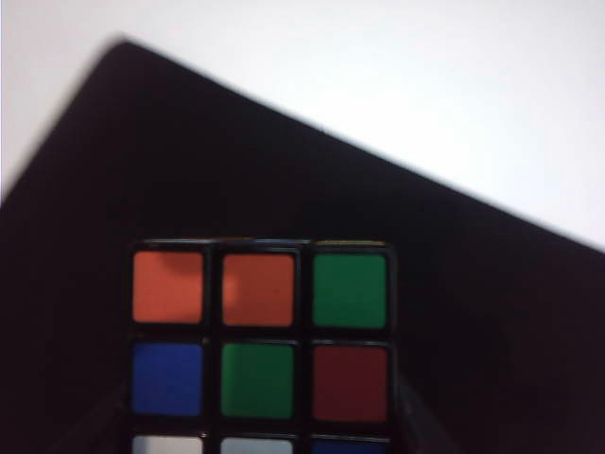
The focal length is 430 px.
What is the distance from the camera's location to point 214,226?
0.236 metres

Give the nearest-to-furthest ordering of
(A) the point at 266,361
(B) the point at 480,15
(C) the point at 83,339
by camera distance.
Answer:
(A) the point at 266,361, (C) the point at 83,339, (B) the point at 480,15

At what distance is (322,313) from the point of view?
8.9cm

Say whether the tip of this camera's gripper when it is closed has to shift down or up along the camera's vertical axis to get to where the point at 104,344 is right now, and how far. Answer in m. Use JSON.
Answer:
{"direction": "down", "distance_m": 0.025}

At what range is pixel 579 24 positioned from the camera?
246 mm

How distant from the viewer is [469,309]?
0.701 ft

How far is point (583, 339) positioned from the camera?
0.674 feet

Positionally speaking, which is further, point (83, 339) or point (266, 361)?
point (83, 339)

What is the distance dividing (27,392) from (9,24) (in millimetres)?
235

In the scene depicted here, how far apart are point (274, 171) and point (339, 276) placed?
0.519 ft

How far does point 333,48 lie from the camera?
0.257 meters

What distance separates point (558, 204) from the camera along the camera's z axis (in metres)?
0.223

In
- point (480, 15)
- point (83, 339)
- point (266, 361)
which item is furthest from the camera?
point (480, 15)

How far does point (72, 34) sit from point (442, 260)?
10.53 inches

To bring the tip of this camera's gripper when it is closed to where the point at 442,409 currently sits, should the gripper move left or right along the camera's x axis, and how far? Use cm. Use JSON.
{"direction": "right", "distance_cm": 7.3}

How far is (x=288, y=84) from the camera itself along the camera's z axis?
10.00 inches

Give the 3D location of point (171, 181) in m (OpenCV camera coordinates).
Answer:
(-0.077, -0.025, 0.244)

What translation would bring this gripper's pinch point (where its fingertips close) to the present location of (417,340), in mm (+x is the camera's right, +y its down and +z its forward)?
(63, 19, 117)

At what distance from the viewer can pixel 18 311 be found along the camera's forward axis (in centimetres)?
23.6

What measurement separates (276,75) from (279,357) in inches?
8.05

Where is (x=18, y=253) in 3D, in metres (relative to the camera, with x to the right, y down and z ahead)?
(-0.163, 0.016, 0.243)

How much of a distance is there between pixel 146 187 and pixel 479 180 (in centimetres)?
18.4

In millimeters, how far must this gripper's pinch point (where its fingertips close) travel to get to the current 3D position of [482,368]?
148

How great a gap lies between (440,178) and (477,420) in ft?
0.396

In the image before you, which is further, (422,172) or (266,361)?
(422,172)

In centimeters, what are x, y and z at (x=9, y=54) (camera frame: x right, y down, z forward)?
(-19.3, -11.1, 27.8)
